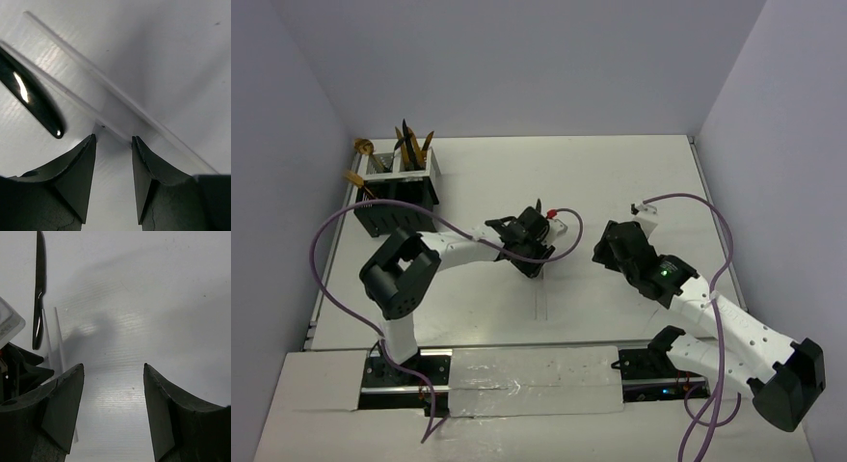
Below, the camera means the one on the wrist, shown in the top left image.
(1) Side offset from my fingertips to the dark utensil at (20, 84) (centimetres)? Use signs: + is left.
Solution: 6.1
(2) lateral offset of the white stick at (126, 98) from the gripper fingers (centimetres)? Use signs: + is left.
Solution: -1.0
